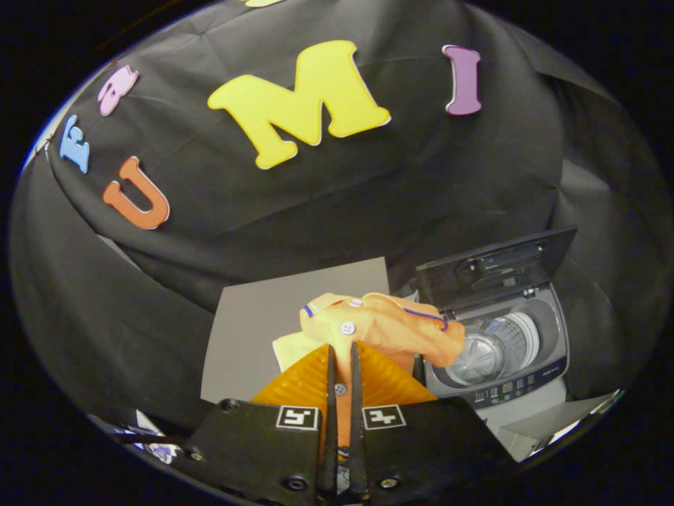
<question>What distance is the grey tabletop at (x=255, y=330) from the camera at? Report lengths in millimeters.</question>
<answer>326 mm</answer>
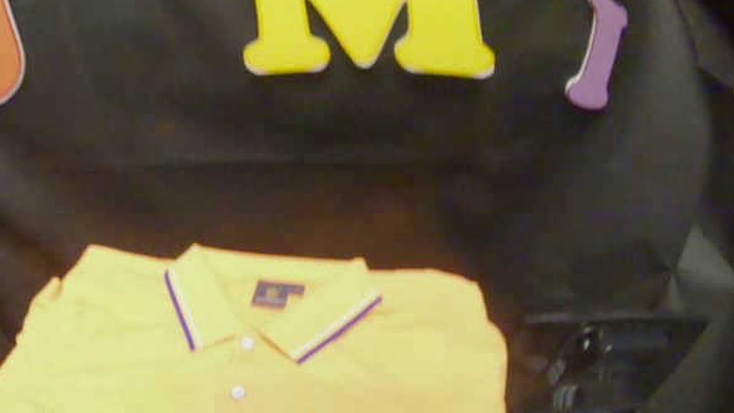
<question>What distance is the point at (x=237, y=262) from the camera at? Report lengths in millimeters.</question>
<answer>322 mm</answer>
